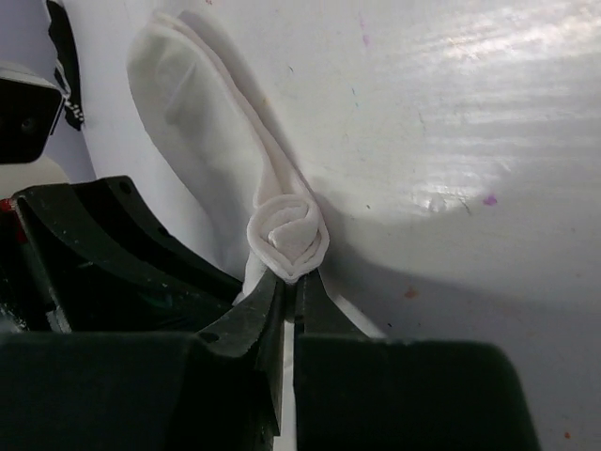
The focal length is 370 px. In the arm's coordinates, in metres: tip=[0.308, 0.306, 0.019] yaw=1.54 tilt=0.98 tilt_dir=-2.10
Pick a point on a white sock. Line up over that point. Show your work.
White sock: at (201, 122)
Going straight down, the gripper lands at: (314, 261)
Error right in the image ≈ -0.077 m
Error up in the image ≈ 0.046 m
Image right, in the arm's axes = (cos(yaw), sin(yaw)) = (cos(1.54), sin(1.54)) = (0.031, 1.000)
Image up, in the arm's axes = (-sin(yaw), cos(yaw)) = (-1.000, 0.031)
Move = error right · image right + error up · image up = -0.077 · (0.031, 1.000) + 0.046 · (-1.000, 0.031) = (-0.048, -0.076) m
Goal = tip + move = (0.308, 0.306) + (-0.048, -0.076) = (0.260, 0.230) m
Length of the move = √((-0.048)² + (-0.076)²) = 0.090 m
Already lined up (within 0.02 m)? 0.090 ≥ 0.02, so no
